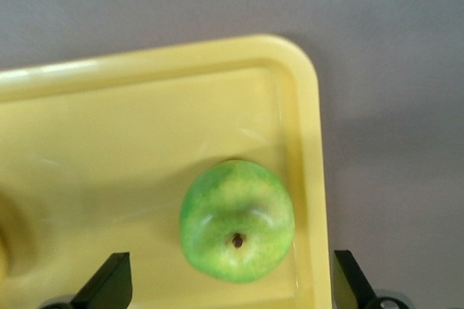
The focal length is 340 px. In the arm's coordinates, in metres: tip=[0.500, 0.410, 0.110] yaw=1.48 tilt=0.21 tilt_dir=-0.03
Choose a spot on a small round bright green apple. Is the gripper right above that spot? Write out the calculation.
Small round bright green apple: pixel (236, 213)
Where the gripper would land: (235, 205)
Offset right in the picture ~ 0.000 m
Offset up in the picture ~ -0.005 m
Picture right, in the arm's axes = (cos(yaw), sin(yaw)) = (cos(1.48), sin(1.48)) = (0.091, 0.996)
Picture up, in the arm's axes = (-sin(yaw), cos(yaw)) = (-0.996, 0.091)
Move = offset right * picture right + offset up * picture up = 0.000 * (0.091, 0.996) + (-0.005) * (-0.996, 0.091) = (0.005, 0.000) m
Goal = tip + move = (0.500, 0.410) + (0.005, 0.000) = (0.505, 0.410) m
Distance to move = sqrt(0.005**2 + 0.000**2) = 0.005 m
Lined up (within 0.02 m)? 0.005 < 0.02, so yes
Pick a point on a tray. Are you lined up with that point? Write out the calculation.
Tray: pixel (90, 149)
Where the gripper would land: (235, 205)
Offset right in the picture ~ -0.109 m
Offset up in the picture ~ 0.017 m
Picture right, in the arm's axes = (cos(yaw), sin(yaw)) = (cos(1.48), sin(1.48)) = (0.091, 0.996)
Picture up, in the arm's axes = (-sin(yaw), cos(yaw)) = (-0.996, 0.091)
Move = offset right * picture right + offset up * picture up = -0.109 * (0.091, 0.996) + 0.017 * (-0.996, 0.091) = (-0.027, -0.107) m
Goal = tip + move = (0.500, 0.410) + (-0.027, -0.107) = (0.473, 0.303) m
Distance to move = sqrt((-0.027)**2 + (-0.107)**2) = 0.110 m
Lined up (within 0.02 m)? 0.110 >= 0.02, so no
